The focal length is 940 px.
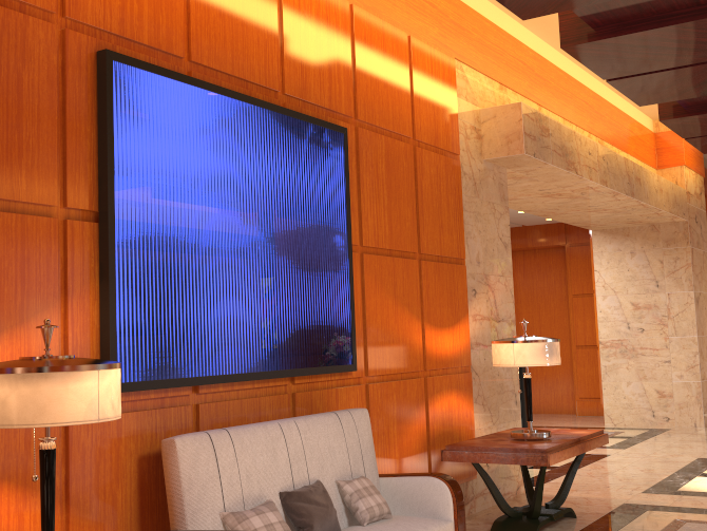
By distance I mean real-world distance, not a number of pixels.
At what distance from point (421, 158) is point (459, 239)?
78cm

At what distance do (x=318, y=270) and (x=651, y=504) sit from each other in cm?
362

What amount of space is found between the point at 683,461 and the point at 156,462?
6852mm

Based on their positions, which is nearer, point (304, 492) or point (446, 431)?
point (304, 492)

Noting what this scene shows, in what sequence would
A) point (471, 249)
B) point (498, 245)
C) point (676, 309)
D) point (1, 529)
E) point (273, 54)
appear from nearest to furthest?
point (1, 529) → point (273, 54) → point (471, 249) → point (498, 245) → point (676, 309)

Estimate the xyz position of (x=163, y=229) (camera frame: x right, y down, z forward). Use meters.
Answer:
(-0.85, -0.16, 4.15)

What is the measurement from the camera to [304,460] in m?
4.54

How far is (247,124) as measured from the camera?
4.76 metres

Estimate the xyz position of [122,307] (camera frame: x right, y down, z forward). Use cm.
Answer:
(-97, 18, 390)

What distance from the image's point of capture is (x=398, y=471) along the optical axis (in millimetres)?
5971

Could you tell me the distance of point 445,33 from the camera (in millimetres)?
7204

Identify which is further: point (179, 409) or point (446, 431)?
point (446, 431)

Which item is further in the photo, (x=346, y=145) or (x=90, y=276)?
(x=346, y=145)

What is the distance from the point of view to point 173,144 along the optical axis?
4.25 metres

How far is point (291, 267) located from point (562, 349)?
11.0 m

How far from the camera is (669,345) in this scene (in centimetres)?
1285

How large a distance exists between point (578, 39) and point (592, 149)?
2.81 metres

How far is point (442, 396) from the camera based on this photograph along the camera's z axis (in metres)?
6.60

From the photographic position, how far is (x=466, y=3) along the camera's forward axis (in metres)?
7.67

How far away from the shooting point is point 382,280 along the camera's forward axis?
598cm

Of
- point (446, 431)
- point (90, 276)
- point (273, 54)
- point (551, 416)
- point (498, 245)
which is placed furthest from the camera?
point (551, 416)

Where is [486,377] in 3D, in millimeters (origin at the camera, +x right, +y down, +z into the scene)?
(1042, 875, 7419)

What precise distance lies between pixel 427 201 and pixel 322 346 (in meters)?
1.83
